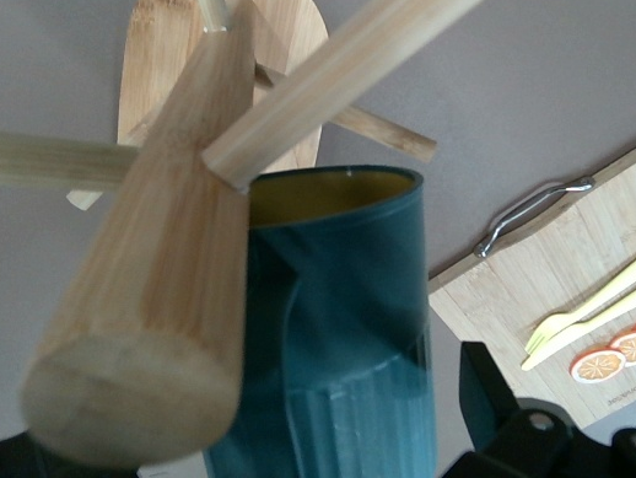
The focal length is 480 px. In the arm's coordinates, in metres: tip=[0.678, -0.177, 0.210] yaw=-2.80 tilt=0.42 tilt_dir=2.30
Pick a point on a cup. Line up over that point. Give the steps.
Cup: pixel (345, 305)
Going straight down, the gripper lands at: (284, 141)
Offset right in the image ≈ 0.003 m
Offset up in the image ≈ 0.065 m, ignoring height (the point only appears below the landing spot because of the viewpoint)
Image right, in the arm's axes = (cos(yaw), sin(yaw)) = (cos(-2.80), sin(-2.80)) = (-0.942, -0.335)
Image up, in the arm's axes = (-sin(yaw), cos(yaw)) = (0.335, -0.942)
Move = offset right × image right + offset up × image up = 0.003 × (-0.942, -0.335) + 0.065 × (0.335, -0.942) = (0.019, -0.062) m
Goal = tip + move = (0.678, -0.177) + (0.019, -0.062) = (0.697, -0.239) m
Distance to move = √(0.019² + (-0.062)²) = 0.065 m
Already lined up (within 0.02 m)? 0.065 ≥ 0.02, so no
